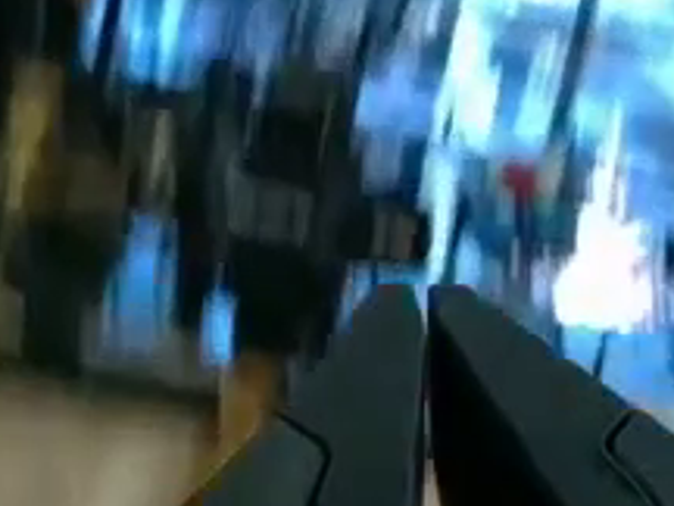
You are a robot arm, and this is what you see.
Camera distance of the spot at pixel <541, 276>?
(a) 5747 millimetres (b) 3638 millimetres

(b) 3638 millimetres

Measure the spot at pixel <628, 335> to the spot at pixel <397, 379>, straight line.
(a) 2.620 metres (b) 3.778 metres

(b) 3.778 metres

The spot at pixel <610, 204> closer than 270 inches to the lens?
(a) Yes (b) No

(a) Yes

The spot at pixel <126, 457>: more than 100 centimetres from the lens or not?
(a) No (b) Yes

(a) No

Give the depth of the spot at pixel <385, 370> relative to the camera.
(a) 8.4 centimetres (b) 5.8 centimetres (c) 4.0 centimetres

(a) 8.4 centimetres

